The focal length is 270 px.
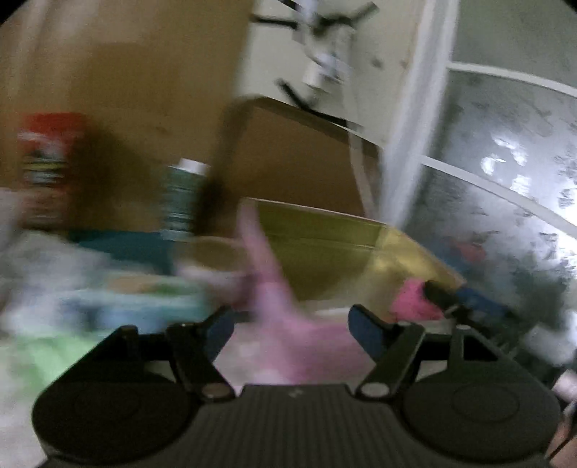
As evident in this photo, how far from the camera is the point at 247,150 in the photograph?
43.3 cm

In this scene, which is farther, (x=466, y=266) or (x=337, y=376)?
(x=466, y=266)

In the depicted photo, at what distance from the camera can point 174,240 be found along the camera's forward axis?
385 millimetres

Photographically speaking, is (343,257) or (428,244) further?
(428,244)

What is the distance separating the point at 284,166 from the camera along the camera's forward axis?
0.466 meters

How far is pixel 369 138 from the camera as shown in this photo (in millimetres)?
567

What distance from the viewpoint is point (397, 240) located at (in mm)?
481

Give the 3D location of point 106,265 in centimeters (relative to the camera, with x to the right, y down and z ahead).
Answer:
(-18.3, 2.1, 21.0)

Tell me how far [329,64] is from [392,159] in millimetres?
291

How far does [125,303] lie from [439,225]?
58.5 centimetres

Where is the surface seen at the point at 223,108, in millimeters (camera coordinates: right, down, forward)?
(-120, -225, 389)

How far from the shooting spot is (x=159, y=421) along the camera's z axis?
0.043m

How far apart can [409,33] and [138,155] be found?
2.206 ft

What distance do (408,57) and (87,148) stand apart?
2.346ft

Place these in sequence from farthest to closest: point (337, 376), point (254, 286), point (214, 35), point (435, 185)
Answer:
point (435, 185) > point (214, 35) > point (254, 286) > point (337, 376)

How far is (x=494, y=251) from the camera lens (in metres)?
0.413

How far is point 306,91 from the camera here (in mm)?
445

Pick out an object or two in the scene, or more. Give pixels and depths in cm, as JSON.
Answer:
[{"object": "box", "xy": [325, 248], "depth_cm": 49.0}, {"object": "ball", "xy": [415, 304], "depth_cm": 30.0}]
